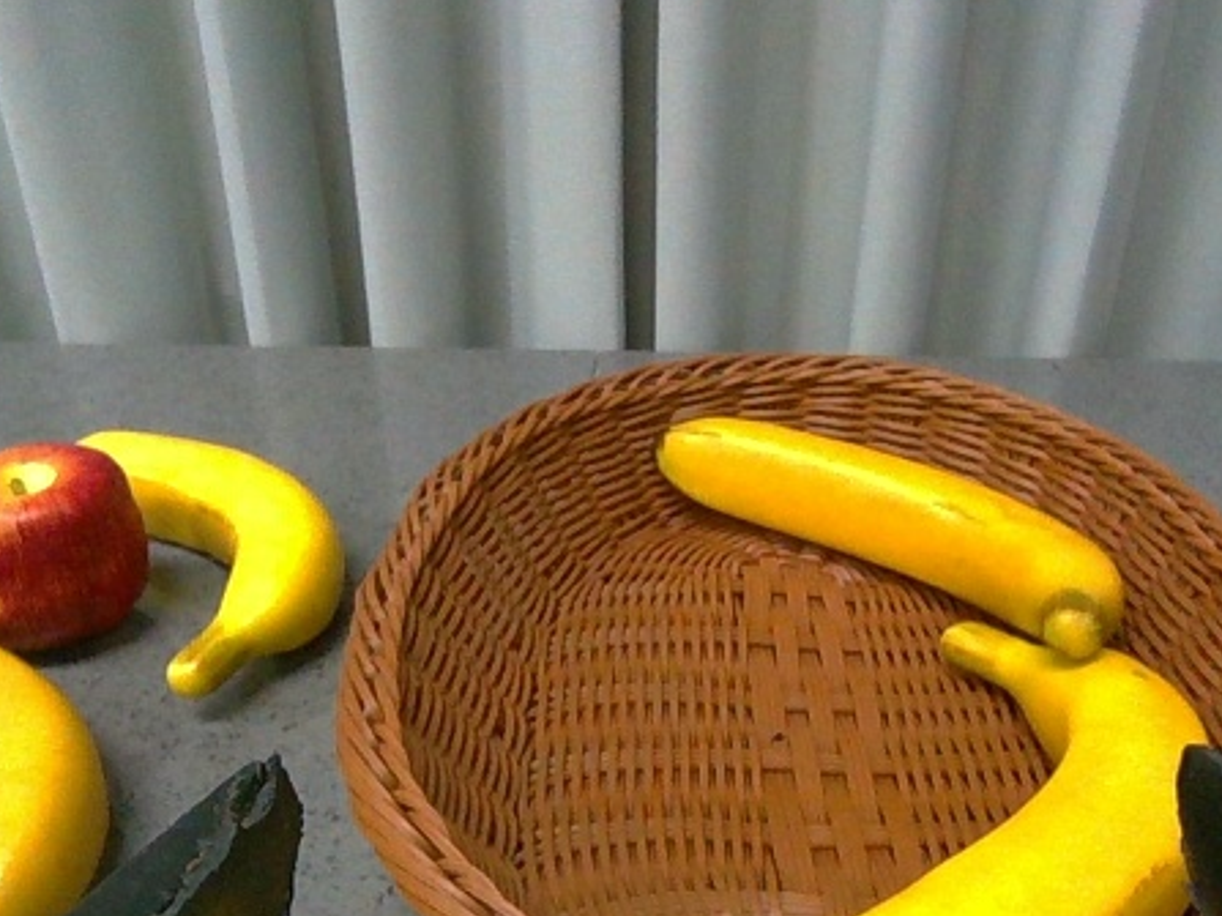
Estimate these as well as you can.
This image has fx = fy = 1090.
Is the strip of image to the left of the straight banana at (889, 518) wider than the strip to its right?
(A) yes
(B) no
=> (A) yes
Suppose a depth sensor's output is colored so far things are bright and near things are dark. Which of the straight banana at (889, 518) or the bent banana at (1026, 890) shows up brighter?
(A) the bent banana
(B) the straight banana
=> (B) the straight banana
